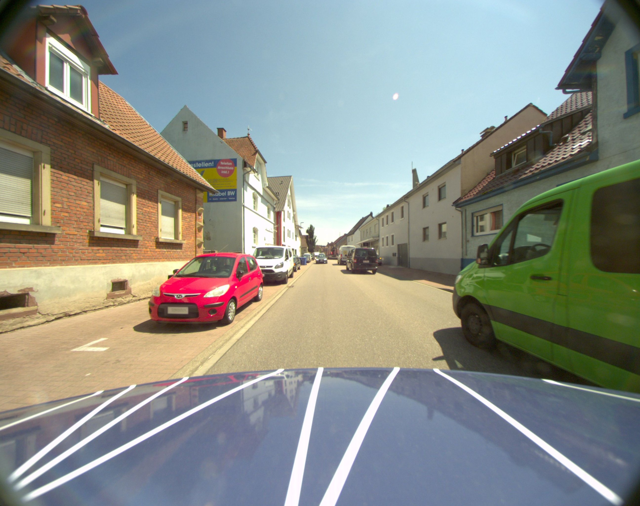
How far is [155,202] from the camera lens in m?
7.67

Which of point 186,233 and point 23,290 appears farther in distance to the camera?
point 186,233

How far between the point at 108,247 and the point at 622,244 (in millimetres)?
9163

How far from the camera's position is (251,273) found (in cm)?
691

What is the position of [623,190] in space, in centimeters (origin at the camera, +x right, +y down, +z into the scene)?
(260, -56, 193)

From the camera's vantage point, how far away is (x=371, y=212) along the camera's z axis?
62.0 m

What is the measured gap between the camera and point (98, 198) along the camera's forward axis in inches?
234

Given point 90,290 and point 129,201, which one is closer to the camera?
point 90,290

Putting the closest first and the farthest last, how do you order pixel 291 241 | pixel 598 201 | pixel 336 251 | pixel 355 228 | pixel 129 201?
pixel 598 201 < pixel 129 201 < pixel 291 241 < pixel 355 228 < pixel 336 251

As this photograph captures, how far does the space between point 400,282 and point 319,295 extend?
235 inches

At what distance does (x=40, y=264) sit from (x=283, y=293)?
678 centimetres

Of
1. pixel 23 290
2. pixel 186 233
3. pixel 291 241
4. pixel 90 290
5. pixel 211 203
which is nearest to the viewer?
pixel 23 290

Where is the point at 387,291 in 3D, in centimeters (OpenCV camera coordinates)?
(284, 154, 961)

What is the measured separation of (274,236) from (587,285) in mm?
24018

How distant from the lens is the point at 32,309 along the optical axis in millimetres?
4451

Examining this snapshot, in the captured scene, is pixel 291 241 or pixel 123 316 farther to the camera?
pixel 291 241

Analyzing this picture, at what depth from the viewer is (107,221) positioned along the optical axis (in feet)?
20.2

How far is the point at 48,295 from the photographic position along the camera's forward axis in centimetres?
471

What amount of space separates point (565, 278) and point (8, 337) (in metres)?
8.46

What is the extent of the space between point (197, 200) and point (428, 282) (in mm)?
12490

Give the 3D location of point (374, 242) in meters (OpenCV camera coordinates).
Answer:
(8.55, -2.13, 36.13)

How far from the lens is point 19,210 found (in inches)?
174

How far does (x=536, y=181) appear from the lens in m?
8.33
